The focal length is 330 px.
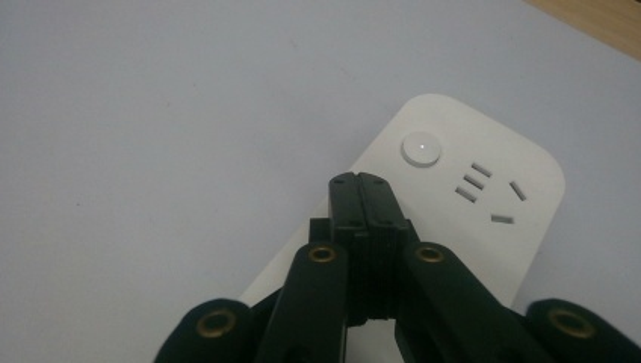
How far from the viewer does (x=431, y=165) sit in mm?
122

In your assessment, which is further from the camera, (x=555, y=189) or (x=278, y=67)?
(x=278, y=67)

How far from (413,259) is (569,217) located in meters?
0.126

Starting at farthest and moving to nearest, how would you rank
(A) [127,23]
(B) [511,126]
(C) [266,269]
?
1. (A) [127,23]
2. (B) [511,126]
3. (C) [266,269]

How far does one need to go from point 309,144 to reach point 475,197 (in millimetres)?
81

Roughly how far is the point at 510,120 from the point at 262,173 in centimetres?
13.4

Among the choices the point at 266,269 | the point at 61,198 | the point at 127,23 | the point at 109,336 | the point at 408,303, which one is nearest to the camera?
the point at 408,303

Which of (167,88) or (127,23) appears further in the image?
(127,23)

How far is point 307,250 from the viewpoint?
71 mm

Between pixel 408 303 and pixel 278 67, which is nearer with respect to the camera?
pixel 408 303

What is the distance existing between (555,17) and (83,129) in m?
0.312

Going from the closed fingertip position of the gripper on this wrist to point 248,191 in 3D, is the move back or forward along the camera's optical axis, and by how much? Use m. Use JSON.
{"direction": "forward", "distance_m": 0.039}

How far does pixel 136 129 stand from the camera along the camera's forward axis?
0.165 metres

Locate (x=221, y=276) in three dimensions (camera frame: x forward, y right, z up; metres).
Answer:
(0.133, -0.040, -0.038)

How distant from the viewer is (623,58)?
199 millimetres

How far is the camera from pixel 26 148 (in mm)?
159

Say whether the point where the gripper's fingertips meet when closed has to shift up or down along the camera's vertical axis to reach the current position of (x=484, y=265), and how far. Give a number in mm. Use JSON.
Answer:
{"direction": "down", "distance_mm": 21}

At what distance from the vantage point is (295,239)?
93mm

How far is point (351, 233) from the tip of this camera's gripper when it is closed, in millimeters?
40

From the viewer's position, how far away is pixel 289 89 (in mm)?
180

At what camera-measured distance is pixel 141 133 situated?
16.4 centimetres

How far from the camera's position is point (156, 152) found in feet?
0.523

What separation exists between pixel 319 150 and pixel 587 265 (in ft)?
0.417

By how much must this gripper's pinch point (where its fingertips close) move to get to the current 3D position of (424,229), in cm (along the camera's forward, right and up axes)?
(-0.2, 2.6, -1.0)

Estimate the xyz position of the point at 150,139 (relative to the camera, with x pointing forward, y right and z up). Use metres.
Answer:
(0.163, -0.084, 0.021)

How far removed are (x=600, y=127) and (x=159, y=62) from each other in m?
0.245

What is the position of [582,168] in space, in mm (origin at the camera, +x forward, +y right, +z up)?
(162, 130, 6)
